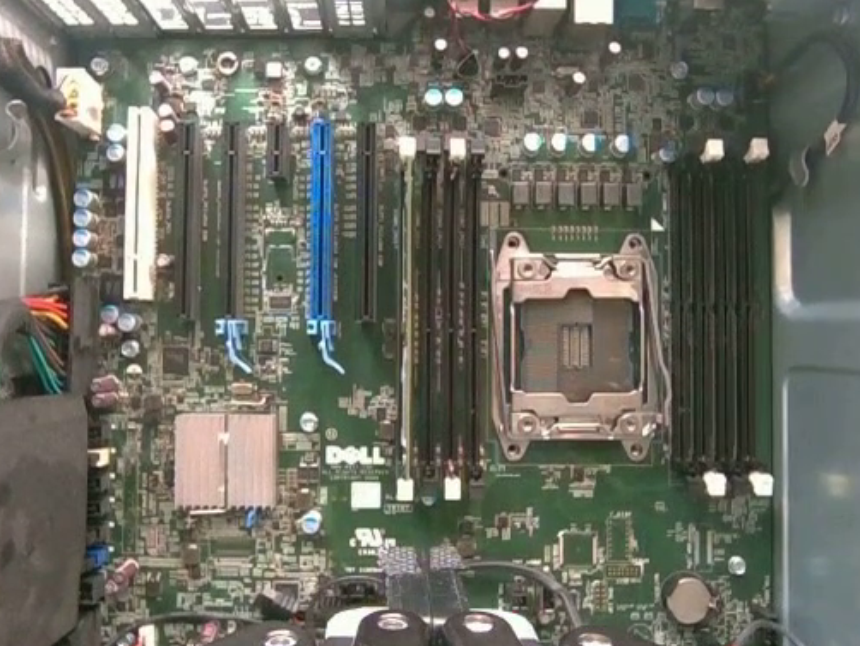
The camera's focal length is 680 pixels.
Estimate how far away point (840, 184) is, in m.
0.272
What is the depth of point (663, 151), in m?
0.307
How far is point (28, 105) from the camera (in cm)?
26.6
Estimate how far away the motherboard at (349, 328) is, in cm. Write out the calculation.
True size ≈ 31.2 cm
Edge pixels: (89, 332), (765, 322)
Size in the image = sqrt((765 - 89)^2 + (332 - 322)^2) = 676 px
Depth = focal length * true size / size in the image = 680 * 31.2 / 676 = 31.4 cm
